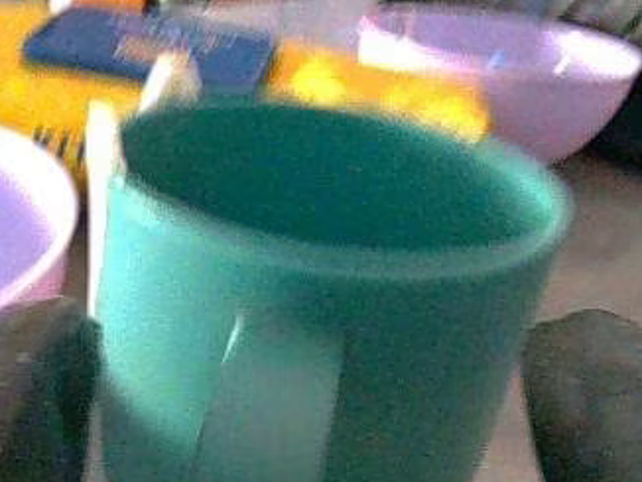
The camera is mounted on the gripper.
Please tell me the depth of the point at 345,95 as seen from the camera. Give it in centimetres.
That's 30.8 cm.
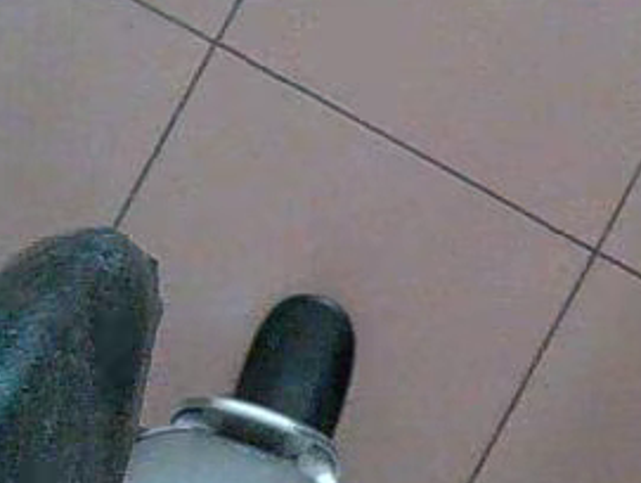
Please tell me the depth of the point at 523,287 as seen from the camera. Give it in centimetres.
That's 65.3 cm.
